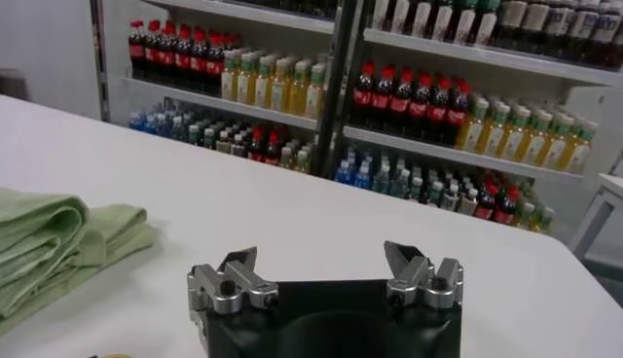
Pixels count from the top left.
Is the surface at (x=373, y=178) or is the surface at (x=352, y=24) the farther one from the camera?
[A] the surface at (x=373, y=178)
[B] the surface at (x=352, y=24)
A
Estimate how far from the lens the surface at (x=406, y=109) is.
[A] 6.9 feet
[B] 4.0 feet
B
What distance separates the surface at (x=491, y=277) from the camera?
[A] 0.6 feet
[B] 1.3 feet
B
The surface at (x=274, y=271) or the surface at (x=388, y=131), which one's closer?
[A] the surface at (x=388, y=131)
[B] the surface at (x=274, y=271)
B
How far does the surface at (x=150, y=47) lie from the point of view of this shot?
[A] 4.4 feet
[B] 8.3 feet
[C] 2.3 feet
A
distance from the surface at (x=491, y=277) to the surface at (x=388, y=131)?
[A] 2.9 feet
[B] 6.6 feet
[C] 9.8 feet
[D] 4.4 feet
A
